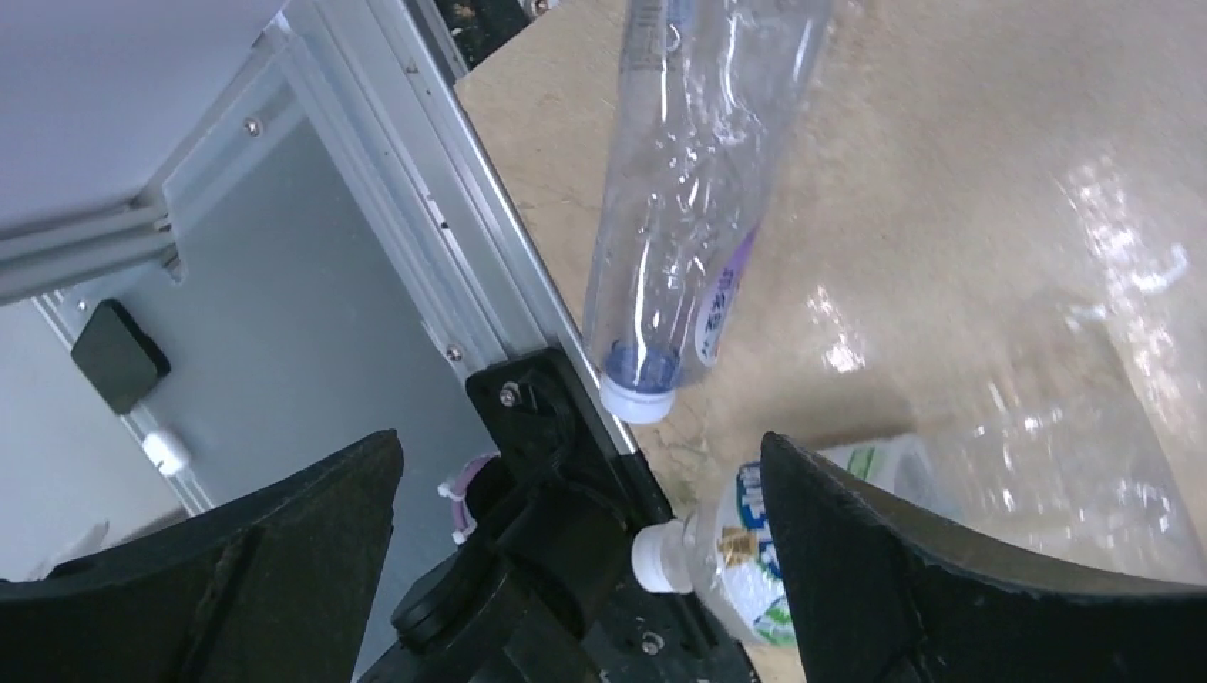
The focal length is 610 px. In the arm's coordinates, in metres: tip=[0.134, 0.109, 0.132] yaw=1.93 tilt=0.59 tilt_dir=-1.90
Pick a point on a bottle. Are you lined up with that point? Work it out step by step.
Bottle: at (718, 57)
Spot straight below the gripper: (693, 325)
Gap right in the image ≈ -0.013 m, ignoring height (the point only appears right of the landing spot because of the viewpoint)
Gap up in the image ≈ 0.082 m
Image right, in the arm's axes = (cos(yaw), sin(yaw)) = (cos(1.93), sin(1.93)) = (-0.352, 0.936)
Image up, in the arm's axes = (-sin(yaw), cos(yaw)) = (-0.936, -0.352)
Move = gap right · image right + gap up · image up = -0.013 · (-0.352, 0.936) + 0.082 · (-0.936, -0.352) = (-0.072, -0.041) m
Target = tip + move = (0.134, 0.109) + (-0.072, -0.041) = (0.062, 0.068) m
Distance to move = √((-0.072)² + (-0.041)²) = 0.083 m
Lined up (within 0.02 m)? 0.083 ≥ 0.02, so no
